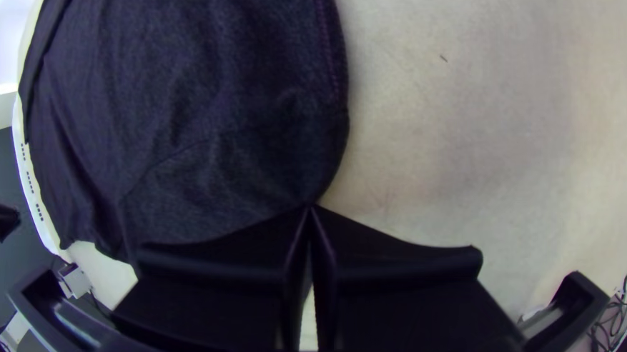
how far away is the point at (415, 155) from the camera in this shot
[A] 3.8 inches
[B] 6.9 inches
[A]

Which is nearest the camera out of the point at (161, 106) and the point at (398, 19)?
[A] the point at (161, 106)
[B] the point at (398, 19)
[B]

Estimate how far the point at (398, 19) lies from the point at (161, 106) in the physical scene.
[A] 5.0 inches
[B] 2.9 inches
[A]

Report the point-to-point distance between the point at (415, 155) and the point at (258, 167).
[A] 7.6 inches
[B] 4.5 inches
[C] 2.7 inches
[C]

